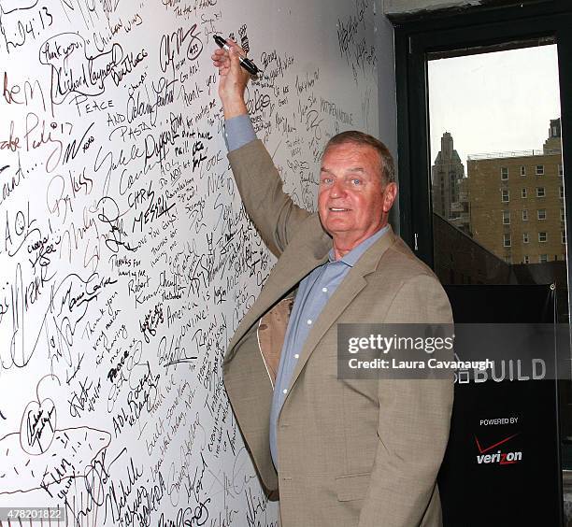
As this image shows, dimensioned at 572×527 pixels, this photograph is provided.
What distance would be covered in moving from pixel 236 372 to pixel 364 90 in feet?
5.30

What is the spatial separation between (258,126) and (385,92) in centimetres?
140

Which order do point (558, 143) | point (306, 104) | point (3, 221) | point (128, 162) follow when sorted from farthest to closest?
point (558, 143) → point (306, 104) → point (128, 162) → point (3, 221)

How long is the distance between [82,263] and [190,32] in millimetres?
682

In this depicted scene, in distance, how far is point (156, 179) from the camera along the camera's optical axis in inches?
65.4

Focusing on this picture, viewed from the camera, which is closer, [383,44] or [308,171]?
[308,171]

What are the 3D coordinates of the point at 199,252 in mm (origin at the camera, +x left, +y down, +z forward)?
(202, -25, 1833)

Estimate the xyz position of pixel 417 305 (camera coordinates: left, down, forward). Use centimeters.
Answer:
(-28, 9, 165)

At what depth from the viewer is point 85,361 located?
4.62ft

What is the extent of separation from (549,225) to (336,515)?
79.4 inches

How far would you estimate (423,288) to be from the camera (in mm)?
1659

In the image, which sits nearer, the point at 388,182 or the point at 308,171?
the point at 388,182

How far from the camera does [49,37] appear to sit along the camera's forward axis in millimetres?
1333

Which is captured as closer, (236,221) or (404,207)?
(236,221)

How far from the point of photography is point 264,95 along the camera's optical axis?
2.20 meters

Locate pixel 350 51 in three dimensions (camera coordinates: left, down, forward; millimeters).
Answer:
(-248, -807, 2984)

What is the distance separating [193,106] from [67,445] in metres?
0.85

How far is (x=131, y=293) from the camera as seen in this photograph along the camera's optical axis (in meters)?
1.56

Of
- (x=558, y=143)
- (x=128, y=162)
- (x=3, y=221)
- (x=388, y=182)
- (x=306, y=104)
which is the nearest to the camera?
(x=3, y=221)

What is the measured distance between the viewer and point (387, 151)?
1.89 m

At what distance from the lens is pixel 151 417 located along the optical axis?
5.31 ft

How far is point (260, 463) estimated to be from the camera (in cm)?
189

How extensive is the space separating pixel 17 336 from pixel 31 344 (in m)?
0.04
